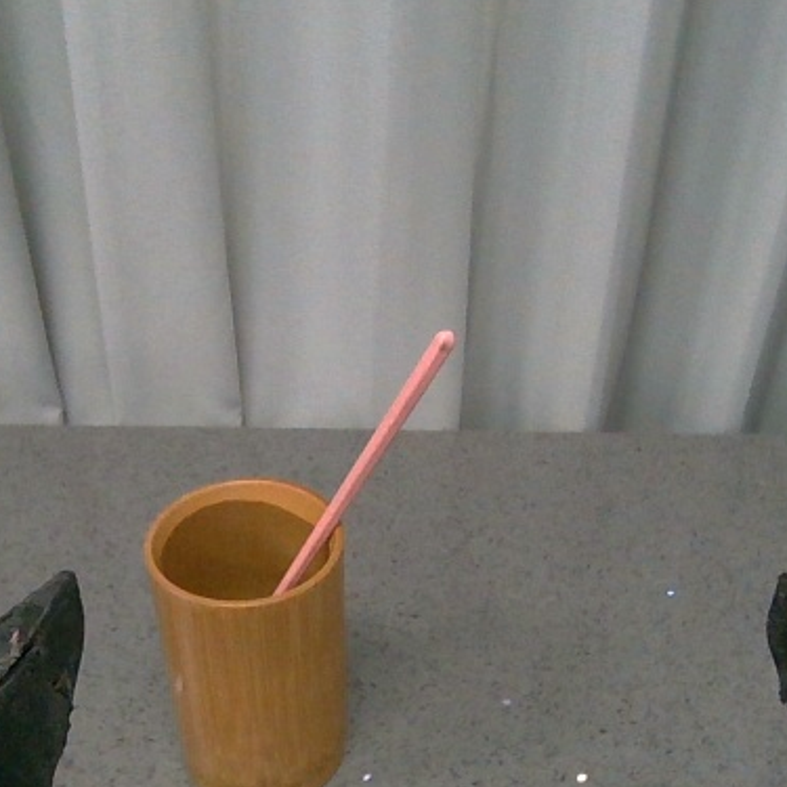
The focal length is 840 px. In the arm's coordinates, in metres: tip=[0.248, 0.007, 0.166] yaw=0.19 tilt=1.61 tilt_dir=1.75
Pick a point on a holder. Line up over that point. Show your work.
Holder: at (250, 672)
Going straight down, the gripper lands: below the image
Gap right in the image ~ -0.047 m
Gap up in the image ~ 0.162 m
Image right, in the arm's axes = (cos(yaw), sin(yaw)) = (cos(0.19), sin(0.19)) = (0.982, 0.189)
Image up, in the arm's axes = (-sin(yaw), cos(yaw)) = (-0.189, 0.982)
Move = gap right * image right + gap up * image up = -0.047 * (0.982, 0.189) + 0.162 * (-0.189, 0.982) = (-0.077, 0.150) m
New position = tip + move = (0.248, 0.007) + (-0.077, 0.150) = (0.171, 0.157) m
Length of the move = sqrt((-0.077)**2 + 0.150**2) = 0.169 m
Lined up before moving (within 0.02 m)? 0.169 >= 0.02, so no
